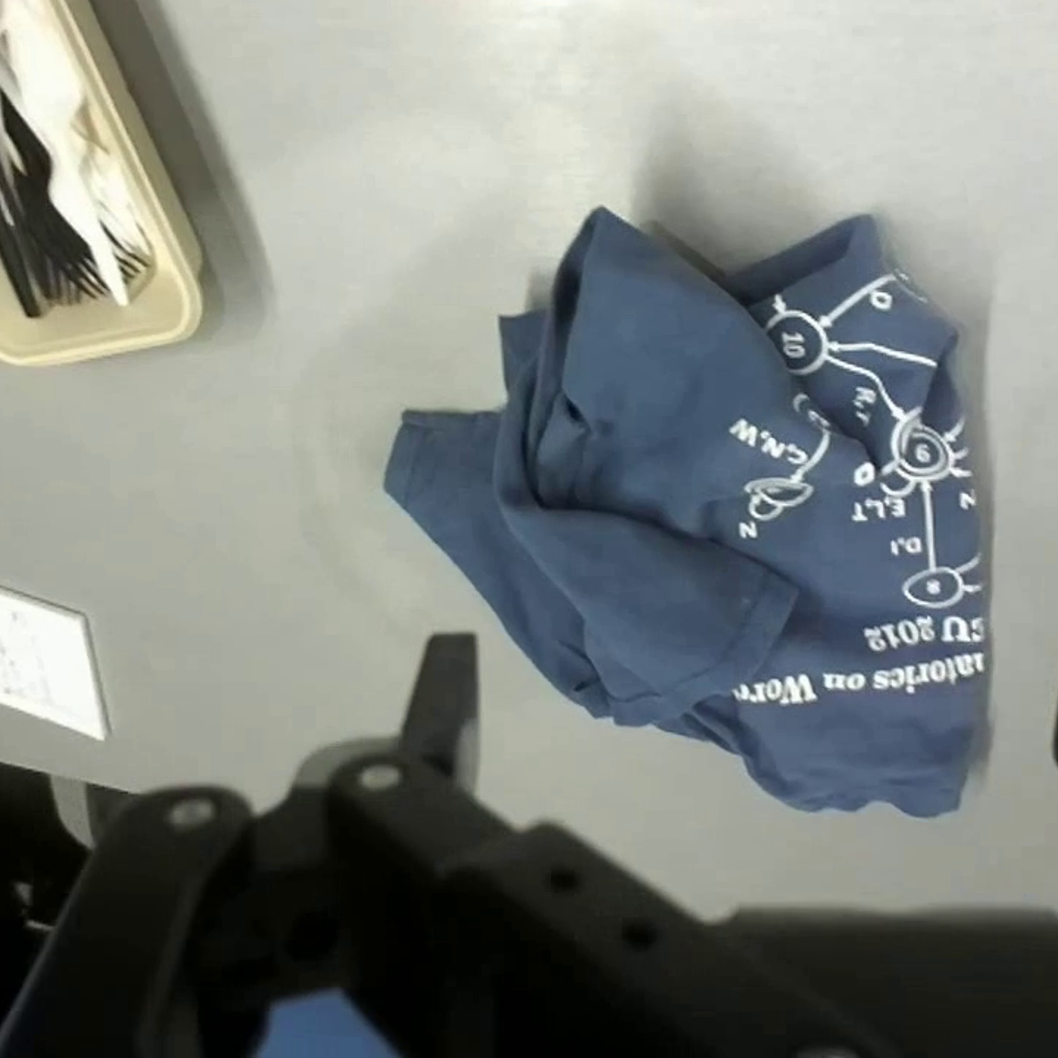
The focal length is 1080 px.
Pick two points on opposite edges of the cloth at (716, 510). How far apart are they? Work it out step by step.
Real size ~ 29.1 cm
Edges: (396, 500), (978, 519)
Apparent size = sqrt((978 - 396)**2 + (519 - 500)**2) = 582 px
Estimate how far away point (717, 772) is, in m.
0.663
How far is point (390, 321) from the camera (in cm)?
54.3
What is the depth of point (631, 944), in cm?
8.5
